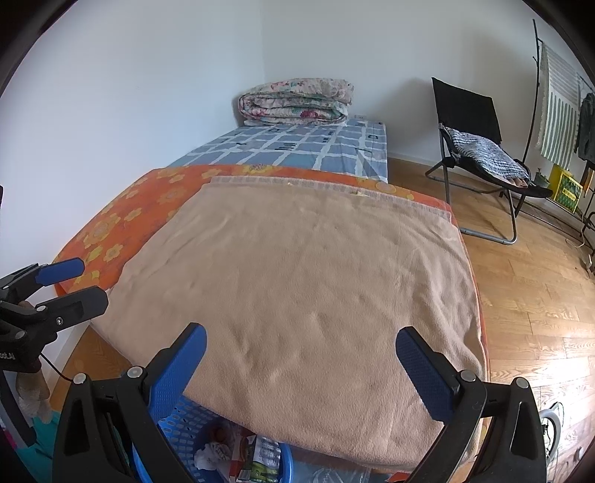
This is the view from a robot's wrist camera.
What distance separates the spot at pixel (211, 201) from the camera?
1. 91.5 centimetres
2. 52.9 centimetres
2. 52.9 centimetres
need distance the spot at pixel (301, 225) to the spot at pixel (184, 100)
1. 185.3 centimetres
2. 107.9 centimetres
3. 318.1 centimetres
2. 107.9 centimetres
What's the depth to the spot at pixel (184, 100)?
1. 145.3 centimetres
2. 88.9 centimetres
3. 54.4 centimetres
2. 88.9 centimetres
